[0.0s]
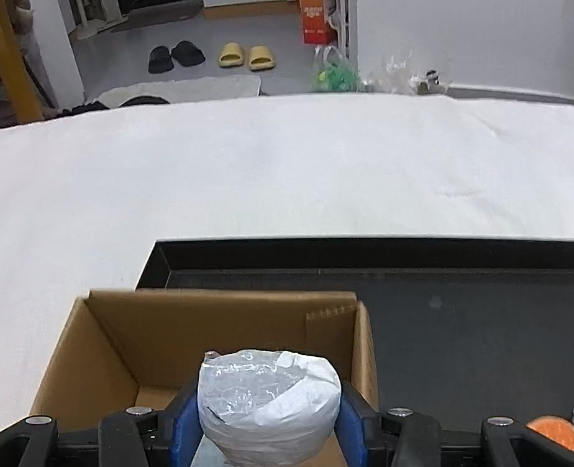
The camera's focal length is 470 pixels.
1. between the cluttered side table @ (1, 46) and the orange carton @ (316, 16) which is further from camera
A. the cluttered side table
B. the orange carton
B
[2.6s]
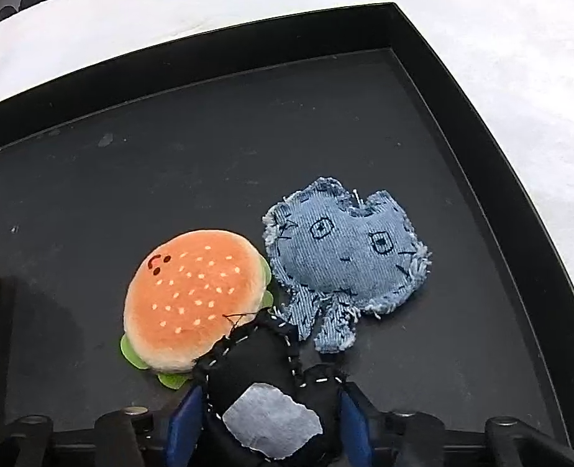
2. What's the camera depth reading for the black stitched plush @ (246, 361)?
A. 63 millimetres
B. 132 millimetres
B
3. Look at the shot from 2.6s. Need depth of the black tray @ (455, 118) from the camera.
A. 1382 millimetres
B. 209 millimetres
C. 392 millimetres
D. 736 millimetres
B
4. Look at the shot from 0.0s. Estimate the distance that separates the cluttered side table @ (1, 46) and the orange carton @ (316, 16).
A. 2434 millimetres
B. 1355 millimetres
B
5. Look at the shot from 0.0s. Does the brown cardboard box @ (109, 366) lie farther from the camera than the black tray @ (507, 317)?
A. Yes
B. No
B
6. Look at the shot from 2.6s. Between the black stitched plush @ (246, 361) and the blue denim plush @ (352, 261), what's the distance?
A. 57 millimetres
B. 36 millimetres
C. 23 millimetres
A
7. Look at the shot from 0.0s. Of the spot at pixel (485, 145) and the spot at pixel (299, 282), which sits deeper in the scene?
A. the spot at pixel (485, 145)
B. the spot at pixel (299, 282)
A
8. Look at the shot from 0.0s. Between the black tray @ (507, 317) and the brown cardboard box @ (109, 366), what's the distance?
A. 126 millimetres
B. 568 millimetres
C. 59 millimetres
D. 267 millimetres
D
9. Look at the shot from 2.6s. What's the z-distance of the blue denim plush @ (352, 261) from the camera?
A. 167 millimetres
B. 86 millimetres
A
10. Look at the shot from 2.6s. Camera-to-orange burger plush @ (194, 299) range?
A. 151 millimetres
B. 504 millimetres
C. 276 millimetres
A
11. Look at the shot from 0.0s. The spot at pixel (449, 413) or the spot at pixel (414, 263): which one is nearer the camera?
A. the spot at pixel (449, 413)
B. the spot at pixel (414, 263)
A
